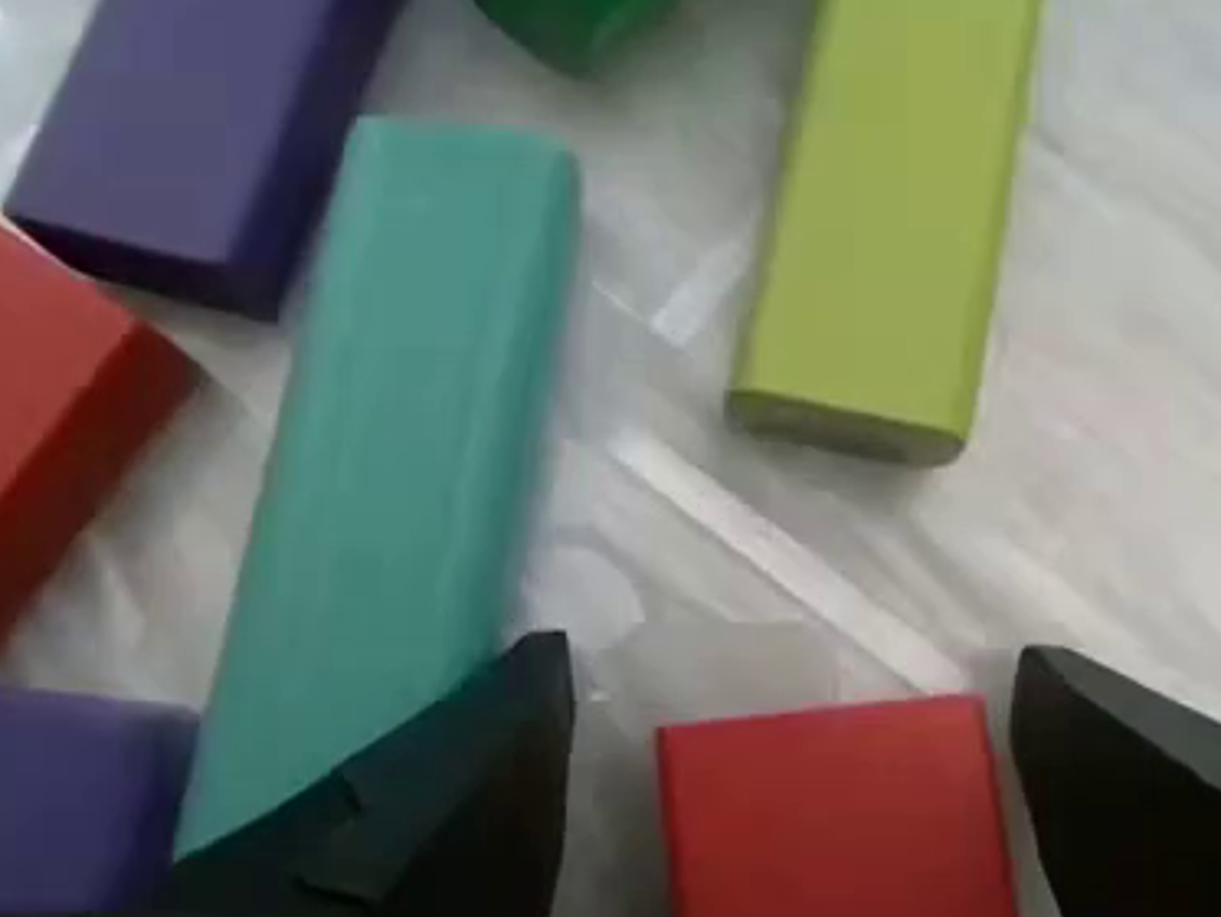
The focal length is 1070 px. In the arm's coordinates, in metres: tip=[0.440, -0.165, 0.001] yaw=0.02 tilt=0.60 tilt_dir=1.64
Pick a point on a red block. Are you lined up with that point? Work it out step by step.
Red block: pixel (836, 902)
Where the gripper would land, going straight down: (797, 689)
Offset right in the picture ≈ 0.003 m
Offset up in the picture ≈ -0.020 m
Picture right, in the arm's axes = (cos(yaw), sin(yaw)) = (cos(0.02), sin(0.02)) = (1.000, 0.020)
Picture up, in the arm's axes = (-sin(yaw), cos(yaw)) = (-0.020, 1.000)
Move = offset right × picture right + offset up × picture up = 0.003 × (1.000, 0.020) + (-0.020) × (-0.020, 1.000) = (0.003, -0.020) m
Target = tip + move = (0.440, -0.165) + (0.003, -0.020) = (0.443, -0.185) m
Distance to move = √(0.003² + (-0.020)²) = 0.02022 m
Lined up (within 0.02 m)? 0.02022 ≥ 0.02, so no
